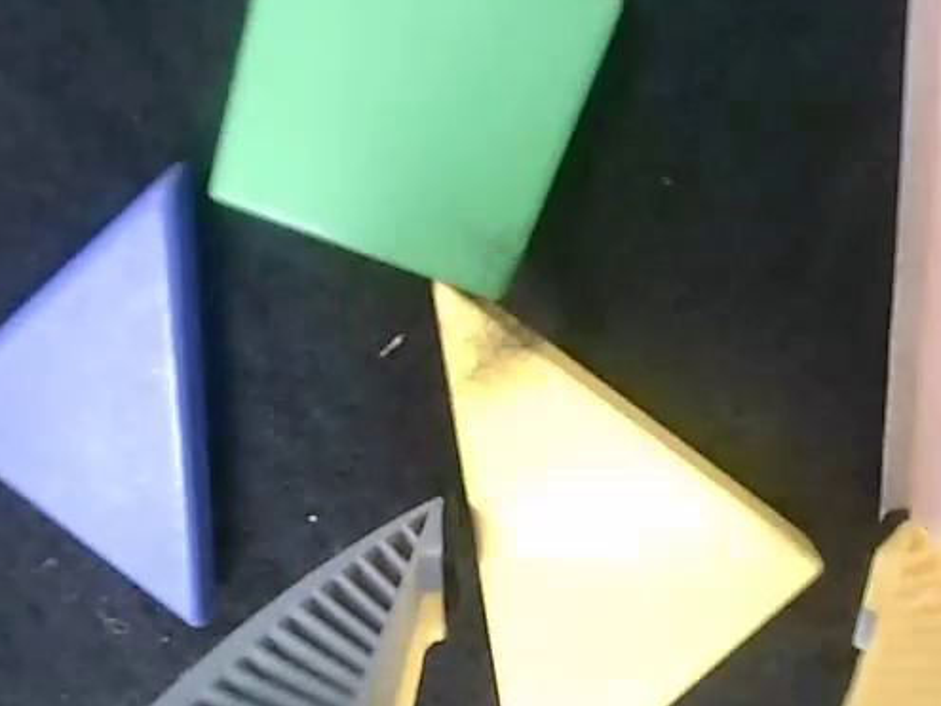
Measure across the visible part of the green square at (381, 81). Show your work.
Actual size ≈ 3.5 cm
Edges: (243, 31), (565, 147)
Apparent size = √((565 − 243)² + (147 − 31)²) = 342 px
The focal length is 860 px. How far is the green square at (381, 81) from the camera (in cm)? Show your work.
Depth = focal length × actual size ÷ apparent size = 860 × 3.5 ÷ 342 = 8.8 cm
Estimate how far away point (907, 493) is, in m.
0.121
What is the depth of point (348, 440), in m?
0.118
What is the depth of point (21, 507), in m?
0.122
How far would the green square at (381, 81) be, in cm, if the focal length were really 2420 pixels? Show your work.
Depth = focal length × actual size ÷ apparent size = 2420 × 3.5 ÷ 342 = 24.8 cm
